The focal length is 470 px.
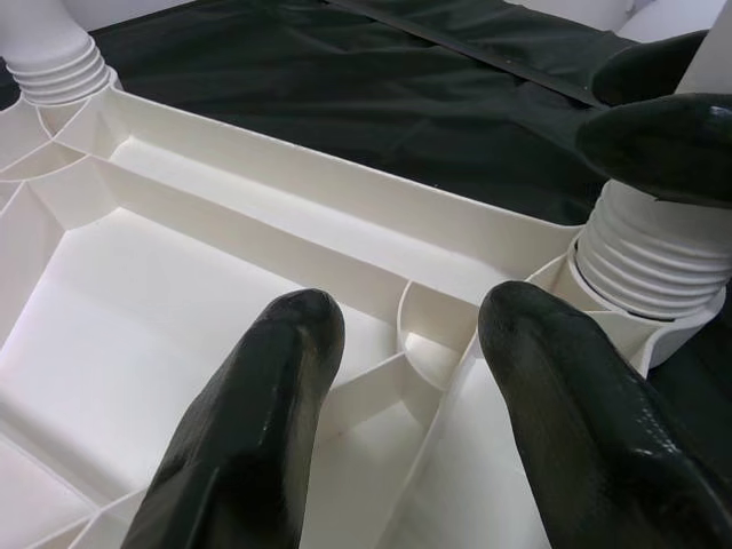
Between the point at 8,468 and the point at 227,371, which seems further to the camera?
the point at 8,468

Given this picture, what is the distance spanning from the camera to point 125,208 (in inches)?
10.65

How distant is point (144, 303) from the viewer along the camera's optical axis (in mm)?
227

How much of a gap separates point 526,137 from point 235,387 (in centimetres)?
33.1

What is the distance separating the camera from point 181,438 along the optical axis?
6.2 cm

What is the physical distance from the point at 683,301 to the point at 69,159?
319 millimetres

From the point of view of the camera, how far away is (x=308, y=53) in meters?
0.45

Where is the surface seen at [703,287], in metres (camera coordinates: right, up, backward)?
(0.115, -0.004, -0.157)

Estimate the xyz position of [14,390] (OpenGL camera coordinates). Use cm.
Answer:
(-15.7, -5.0, -20.2)

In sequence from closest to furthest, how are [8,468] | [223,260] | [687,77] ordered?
[687,77], [8,468], [223,260]

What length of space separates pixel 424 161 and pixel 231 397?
0.958ft

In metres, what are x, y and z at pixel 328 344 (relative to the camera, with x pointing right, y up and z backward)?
(-0.008, -0.013, -0.088)

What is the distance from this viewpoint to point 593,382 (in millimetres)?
62

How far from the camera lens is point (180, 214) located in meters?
0.25

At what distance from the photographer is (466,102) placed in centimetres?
38.3

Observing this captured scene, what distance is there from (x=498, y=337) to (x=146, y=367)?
0.17m

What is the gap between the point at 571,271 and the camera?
18.4cm

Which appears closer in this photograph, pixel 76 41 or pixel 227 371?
pixel 227 371

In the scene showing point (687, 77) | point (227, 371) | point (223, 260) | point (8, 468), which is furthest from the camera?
point (223, 260)

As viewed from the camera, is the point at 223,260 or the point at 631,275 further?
the point at 223,260

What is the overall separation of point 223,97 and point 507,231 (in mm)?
296

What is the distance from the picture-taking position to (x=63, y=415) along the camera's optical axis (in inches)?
7.59

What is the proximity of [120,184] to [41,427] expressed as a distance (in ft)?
0.43
